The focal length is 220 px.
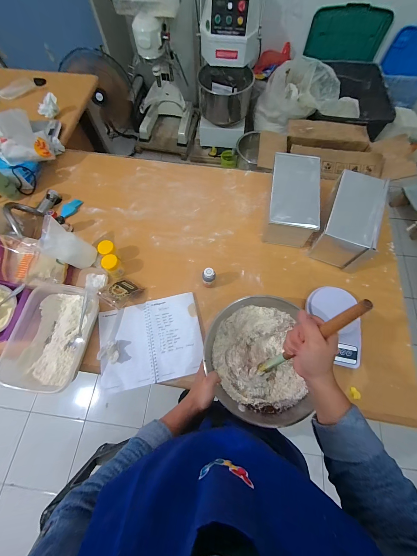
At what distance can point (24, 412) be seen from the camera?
1156mm

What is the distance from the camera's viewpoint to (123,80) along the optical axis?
1.633m

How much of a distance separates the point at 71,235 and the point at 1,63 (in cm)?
219.4

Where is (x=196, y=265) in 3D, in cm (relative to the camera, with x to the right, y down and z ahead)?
(-3.6, -3.6, 66.5)

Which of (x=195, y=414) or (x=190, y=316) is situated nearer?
(x=195, y=414)

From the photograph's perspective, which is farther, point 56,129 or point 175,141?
point 175,141

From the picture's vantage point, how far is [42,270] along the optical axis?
59.4 centimetres

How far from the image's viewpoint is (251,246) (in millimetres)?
688

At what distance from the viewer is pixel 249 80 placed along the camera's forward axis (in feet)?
4.940

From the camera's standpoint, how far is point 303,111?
1334 mm

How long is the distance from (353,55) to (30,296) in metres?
2.286

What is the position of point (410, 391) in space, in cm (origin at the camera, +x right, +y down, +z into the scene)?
(48.3, 27.3, 53.4)

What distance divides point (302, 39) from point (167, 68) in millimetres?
964

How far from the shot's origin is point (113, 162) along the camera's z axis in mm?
815

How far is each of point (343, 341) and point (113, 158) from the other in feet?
3.114

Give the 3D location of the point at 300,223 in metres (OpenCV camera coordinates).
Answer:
(0.235, -0.140, 0.571)

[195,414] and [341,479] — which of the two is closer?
[341,479]

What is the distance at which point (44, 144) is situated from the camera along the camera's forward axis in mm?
736

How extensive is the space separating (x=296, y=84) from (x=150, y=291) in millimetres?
1624

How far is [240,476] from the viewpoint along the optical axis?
0.837ft

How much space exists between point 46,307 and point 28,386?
19.6 cm

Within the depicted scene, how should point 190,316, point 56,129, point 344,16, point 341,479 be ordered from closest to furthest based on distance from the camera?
point 341,479 → point 190,316 → point 56,129 → point 344,16

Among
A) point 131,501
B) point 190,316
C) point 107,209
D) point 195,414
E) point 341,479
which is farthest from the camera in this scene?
point 107,209
